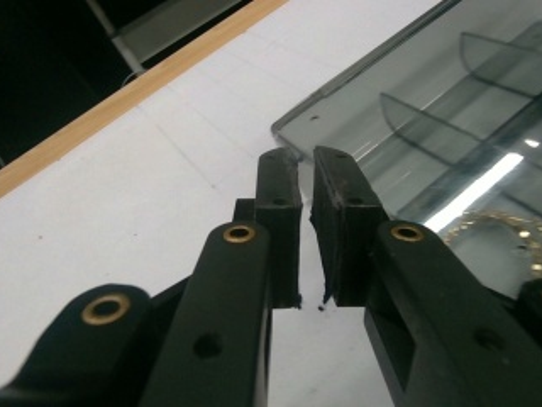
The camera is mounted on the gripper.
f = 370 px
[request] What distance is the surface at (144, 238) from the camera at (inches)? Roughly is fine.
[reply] 9 inches
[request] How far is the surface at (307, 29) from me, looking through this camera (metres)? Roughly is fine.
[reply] 0.31 metres
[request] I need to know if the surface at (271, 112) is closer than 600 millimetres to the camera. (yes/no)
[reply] yes
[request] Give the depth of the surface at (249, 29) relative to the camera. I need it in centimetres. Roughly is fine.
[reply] 34 centimetres
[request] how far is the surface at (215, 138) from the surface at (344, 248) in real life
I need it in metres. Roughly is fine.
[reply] 0.19 metres
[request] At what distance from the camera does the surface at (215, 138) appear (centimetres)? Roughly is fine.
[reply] 26 centimetres
